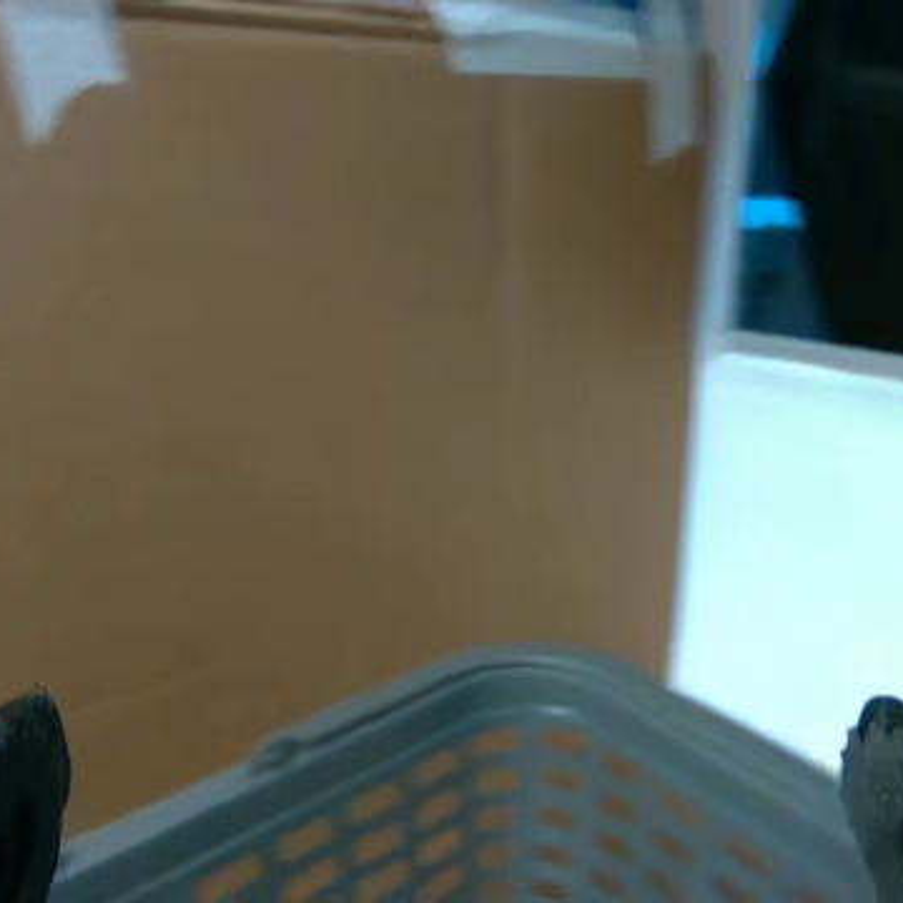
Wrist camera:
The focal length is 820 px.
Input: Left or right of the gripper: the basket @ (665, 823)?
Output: Right.
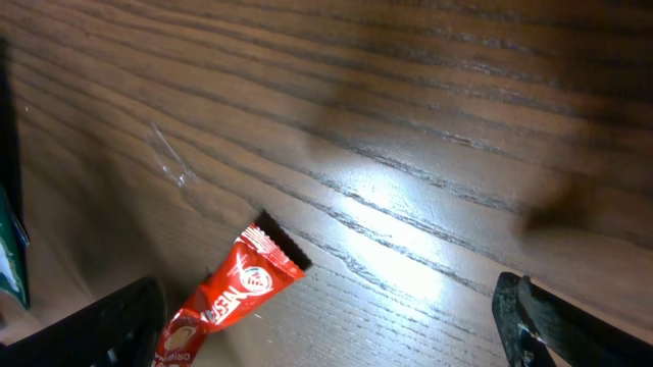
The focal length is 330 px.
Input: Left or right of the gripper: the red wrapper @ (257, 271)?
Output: Left.
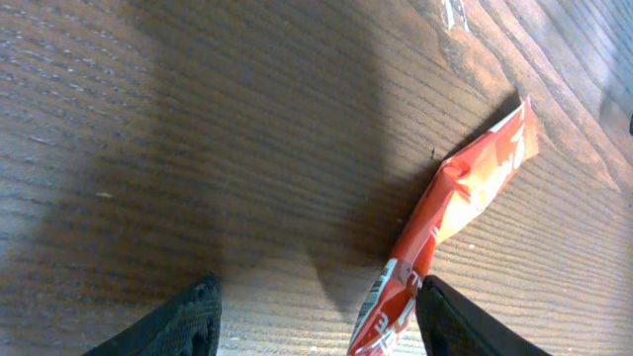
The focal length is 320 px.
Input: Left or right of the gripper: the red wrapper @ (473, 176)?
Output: Right.
